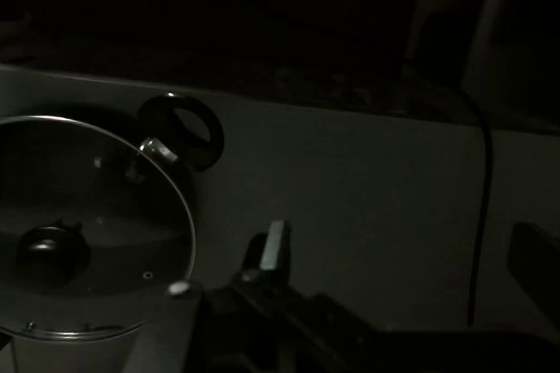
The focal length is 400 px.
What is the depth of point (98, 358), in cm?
58.7
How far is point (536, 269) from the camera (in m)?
0.142
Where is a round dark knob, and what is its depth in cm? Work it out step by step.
Pixel: (52, 258)
Endpoints: (52, 225), (52, 287)
Size in pixels = 287 - 225 = 62 px
Actual size ≈ 5.5 cm
Distance = focal length · actual size / size in pixels = 400 · 5.5 / 62 = 35.5 cm
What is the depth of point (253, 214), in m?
0.533
